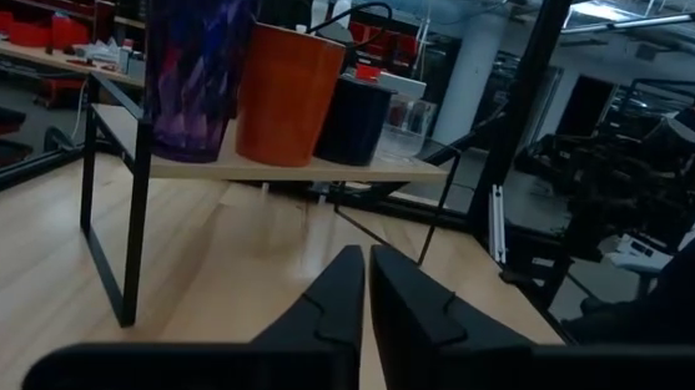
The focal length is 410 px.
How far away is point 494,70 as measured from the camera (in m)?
4.165

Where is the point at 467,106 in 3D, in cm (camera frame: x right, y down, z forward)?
(125.9, -93.5, 431.0)

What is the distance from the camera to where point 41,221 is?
1.452ft

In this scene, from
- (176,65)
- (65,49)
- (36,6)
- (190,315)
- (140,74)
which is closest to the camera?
(176,65)

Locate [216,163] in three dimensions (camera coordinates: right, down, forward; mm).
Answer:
(-111, -26, 338)

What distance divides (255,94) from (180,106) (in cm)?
7.2

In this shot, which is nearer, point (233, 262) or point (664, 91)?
point (233, 262)

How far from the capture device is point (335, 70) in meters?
0.367

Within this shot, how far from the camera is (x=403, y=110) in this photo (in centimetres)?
54.9

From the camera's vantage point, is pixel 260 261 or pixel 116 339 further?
pixel 260 261

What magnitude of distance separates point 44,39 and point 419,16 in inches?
127.76

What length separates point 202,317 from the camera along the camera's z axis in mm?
365

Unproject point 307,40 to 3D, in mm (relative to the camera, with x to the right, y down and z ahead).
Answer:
(-33, -127, 331)

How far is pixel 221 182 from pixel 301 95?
406mm

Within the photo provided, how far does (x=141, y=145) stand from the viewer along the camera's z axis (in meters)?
0.280

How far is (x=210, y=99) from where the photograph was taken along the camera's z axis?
30.9 cm

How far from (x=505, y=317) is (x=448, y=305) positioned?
0.506 meters

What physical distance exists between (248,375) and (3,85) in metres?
5.113

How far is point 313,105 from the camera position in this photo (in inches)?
14.38

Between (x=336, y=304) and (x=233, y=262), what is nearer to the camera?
(x=336, y=304)

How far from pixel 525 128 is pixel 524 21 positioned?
396.9 centimetres

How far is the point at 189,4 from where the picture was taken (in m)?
0.273

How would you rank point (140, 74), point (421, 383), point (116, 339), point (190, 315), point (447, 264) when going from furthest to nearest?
point (140, 74)
point (447, 264)
point (190, 315)
point (116, 339)
point (421, 383)
